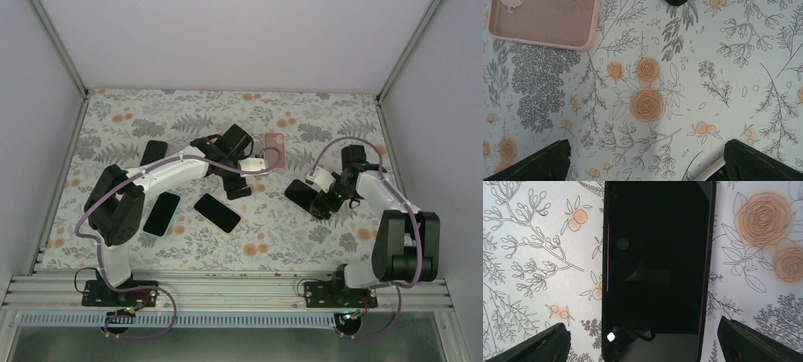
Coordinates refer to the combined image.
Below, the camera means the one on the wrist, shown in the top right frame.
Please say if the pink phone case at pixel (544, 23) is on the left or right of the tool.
Left
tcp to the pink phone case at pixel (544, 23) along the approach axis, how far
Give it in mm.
About 153 mm
